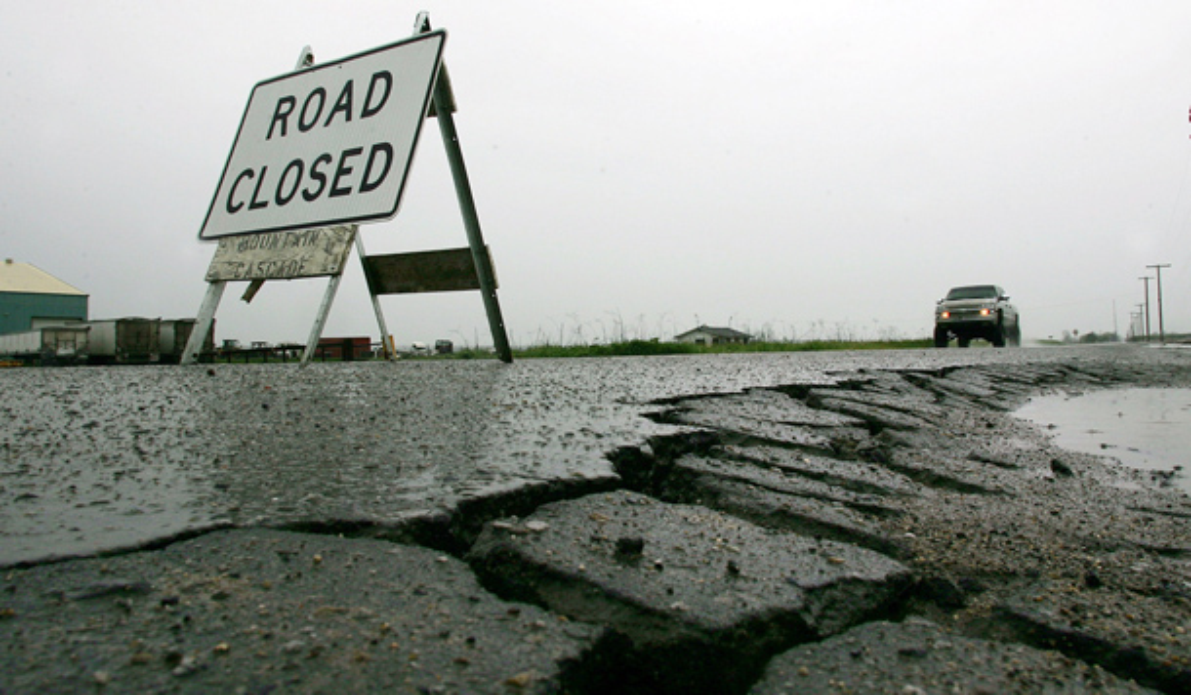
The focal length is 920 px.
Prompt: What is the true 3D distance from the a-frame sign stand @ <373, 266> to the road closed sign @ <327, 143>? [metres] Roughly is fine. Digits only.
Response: 1.4

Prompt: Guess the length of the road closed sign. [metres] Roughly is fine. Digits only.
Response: 1.2

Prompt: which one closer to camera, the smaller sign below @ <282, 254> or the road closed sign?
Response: road closed sign

